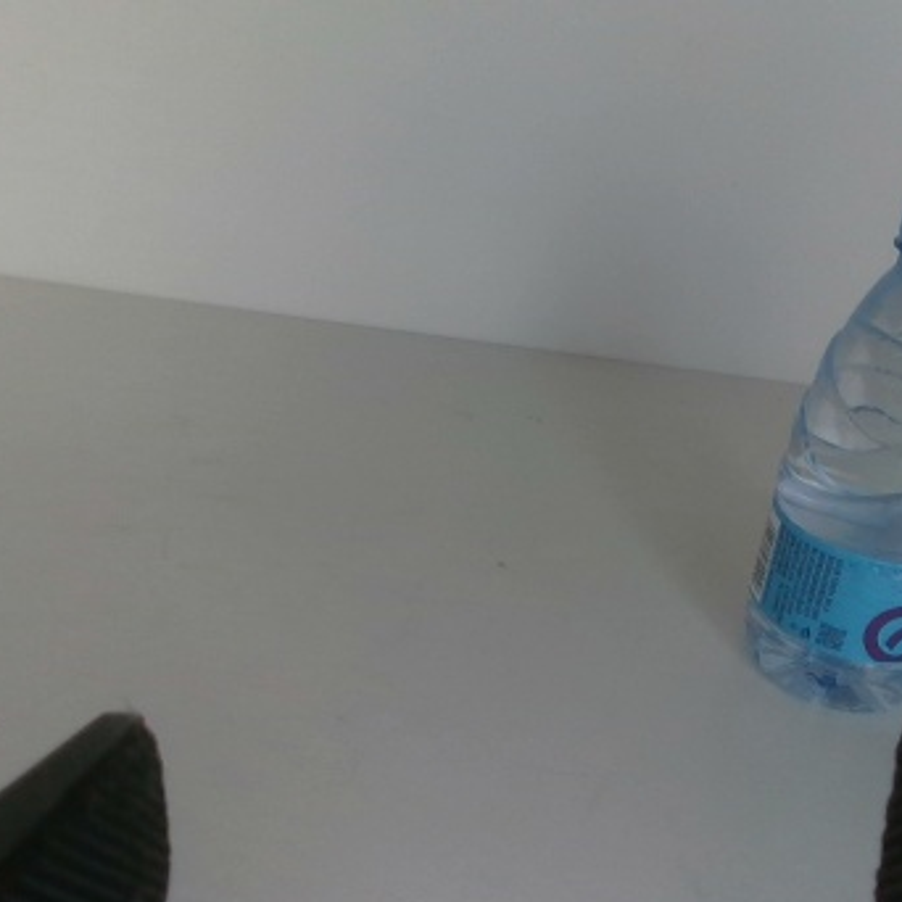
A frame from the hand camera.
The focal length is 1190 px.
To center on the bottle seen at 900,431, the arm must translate right.
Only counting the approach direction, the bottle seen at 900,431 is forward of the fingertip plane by 22.9 cm.
